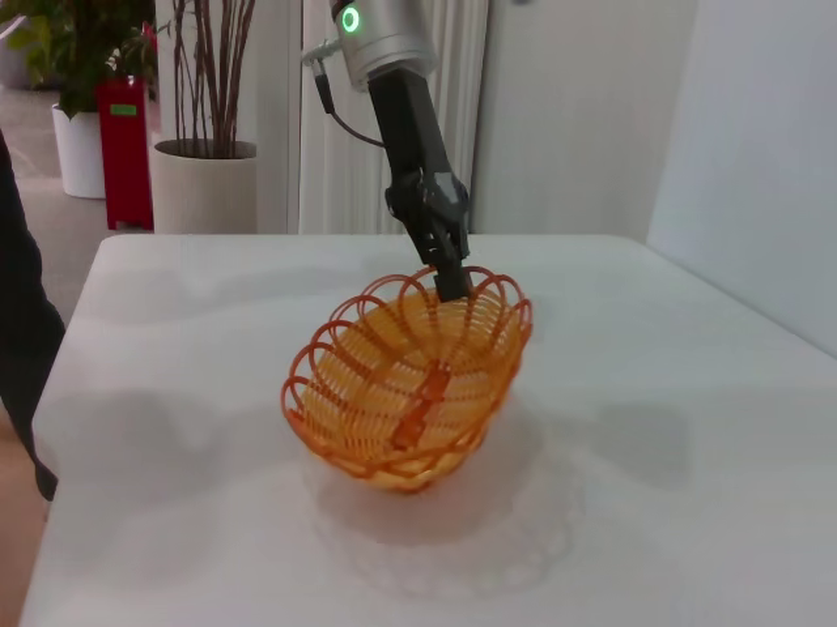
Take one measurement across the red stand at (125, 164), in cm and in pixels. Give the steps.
True size: about 52.4 cm
Endpoints: (120, 80), (129, 222)
Size in pixels = sqrt((129 - 120)^2 + (222 - 80)^2) = 142 px
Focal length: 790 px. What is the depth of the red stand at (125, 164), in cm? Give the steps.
Distance = focal length * true size / size in pixels = 790 * 52.4 / 142 = 291.5 cm
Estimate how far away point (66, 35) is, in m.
2.951
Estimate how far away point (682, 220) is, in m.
0.867
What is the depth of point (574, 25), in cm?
113.4
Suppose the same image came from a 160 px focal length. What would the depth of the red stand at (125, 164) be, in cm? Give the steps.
Distance = focal length * true size / size in pixels = 160 * 52.4 / 142 = 59.0 cm
